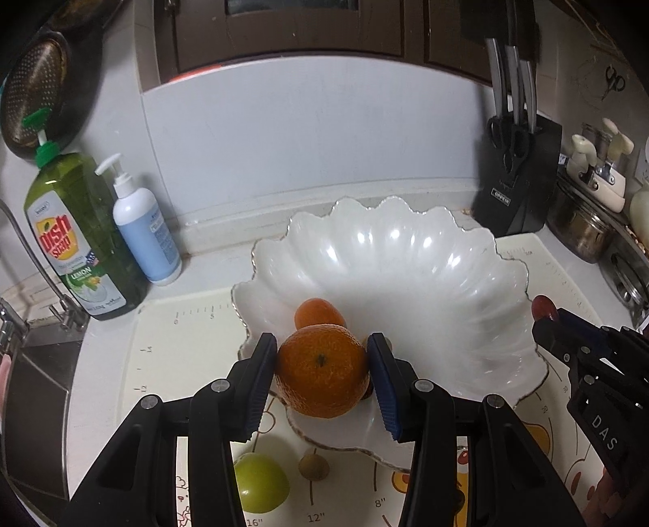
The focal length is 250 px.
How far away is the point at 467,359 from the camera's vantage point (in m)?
0.203

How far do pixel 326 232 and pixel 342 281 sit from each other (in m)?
0.059

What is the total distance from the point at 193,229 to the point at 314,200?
0.179 meters

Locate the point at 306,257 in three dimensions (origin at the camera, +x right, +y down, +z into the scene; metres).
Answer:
(-0.017, -0.020, 0.273)

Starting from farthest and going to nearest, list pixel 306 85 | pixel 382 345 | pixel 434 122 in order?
pixel 434 122 > pixel 306 85 > pixel 382 345

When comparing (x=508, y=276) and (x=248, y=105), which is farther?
(x=248, y=105)

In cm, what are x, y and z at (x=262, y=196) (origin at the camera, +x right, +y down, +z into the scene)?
(-8.3, -10.9, 32.9)

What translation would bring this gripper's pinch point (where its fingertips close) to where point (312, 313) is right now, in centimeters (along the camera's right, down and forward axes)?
(-0.7, -0.4, 7.0)

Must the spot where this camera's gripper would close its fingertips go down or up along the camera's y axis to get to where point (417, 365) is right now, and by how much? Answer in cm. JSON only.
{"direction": "down", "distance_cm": 4.8}

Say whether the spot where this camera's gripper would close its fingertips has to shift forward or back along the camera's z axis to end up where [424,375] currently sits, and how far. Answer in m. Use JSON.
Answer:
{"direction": "forward", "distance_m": 0.070}

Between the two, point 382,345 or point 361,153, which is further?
point 361,153

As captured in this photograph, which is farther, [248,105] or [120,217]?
[248,105]

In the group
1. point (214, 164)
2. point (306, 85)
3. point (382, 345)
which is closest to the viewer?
point (382, 345)

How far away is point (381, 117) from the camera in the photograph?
0.934 ft

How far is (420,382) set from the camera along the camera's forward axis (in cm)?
7.5

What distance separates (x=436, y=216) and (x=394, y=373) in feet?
0.818

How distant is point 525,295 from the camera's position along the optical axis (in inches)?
7.32

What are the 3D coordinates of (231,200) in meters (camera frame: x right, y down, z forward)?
(-0.125, -0.105, 0.320)

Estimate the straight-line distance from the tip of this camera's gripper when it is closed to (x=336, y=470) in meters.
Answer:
0.120

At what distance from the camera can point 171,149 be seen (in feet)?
0.797

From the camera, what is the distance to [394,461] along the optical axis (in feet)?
0.351

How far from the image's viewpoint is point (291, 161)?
305 millimetres

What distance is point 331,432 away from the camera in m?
0.129

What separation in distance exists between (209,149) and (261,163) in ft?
0.237

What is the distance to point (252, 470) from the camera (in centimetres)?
12.0

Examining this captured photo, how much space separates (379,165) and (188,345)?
34.7 cm

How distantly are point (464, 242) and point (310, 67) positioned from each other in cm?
27.9
